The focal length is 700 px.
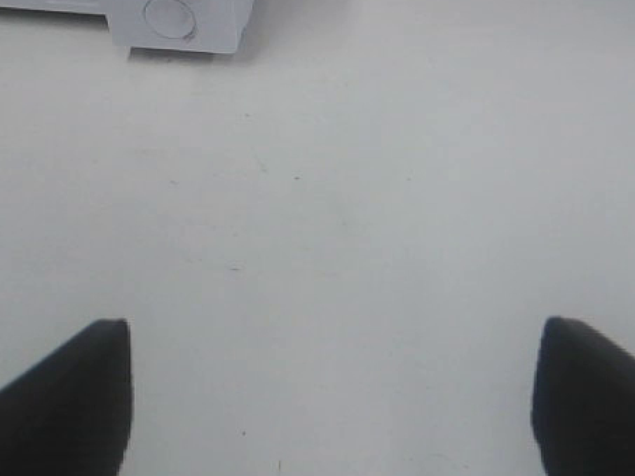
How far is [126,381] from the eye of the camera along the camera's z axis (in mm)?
119

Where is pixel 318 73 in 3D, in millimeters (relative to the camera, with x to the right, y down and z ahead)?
(1, -125, 525)

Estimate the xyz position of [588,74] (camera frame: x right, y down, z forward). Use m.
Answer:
(0.209, -0.126, 0.530)

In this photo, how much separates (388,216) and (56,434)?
0.366 metres

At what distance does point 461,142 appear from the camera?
0.486 metres

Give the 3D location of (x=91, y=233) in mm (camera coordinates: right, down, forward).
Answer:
(-139, -3, 437)

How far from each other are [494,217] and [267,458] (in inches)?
8.05

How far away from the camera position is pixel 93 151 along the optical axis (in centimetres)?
47.6

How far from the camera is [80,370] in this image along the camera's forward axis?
0.098 meters

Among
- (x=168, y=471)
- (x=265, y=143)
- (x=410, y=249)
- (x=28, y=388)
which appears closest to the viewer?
(x=28, y=388)

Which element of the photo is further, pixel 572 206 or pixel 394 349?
pixel 572 206

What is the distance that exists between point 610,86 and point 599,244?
155 mm

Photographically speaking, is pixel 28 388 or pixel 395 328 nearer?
pixel 28 388

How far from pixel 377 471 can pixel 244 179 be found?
8.00 inches

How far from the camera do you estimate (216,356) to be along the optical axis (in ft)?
1.278

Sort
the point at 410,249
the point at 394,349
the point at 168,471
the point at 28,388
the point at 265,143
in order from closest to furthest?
the point at 28,388 → the point at 168,471 → the point at 394,349 → the point at 410,249 → the point at 265,143

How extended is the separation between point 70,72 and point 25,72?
0.106 ft

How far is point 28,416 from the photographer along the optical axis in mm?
86

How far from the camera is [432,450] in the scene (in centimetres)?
36.1

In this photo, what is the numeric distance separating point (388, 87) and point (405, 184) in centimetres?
9.5

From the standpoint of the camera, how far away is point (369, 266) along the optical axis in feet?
1.391

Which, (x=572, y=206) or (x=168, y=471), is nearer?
(x=168, y=471)

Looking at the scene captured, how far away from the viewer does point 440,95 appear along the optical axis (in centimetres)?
51.3
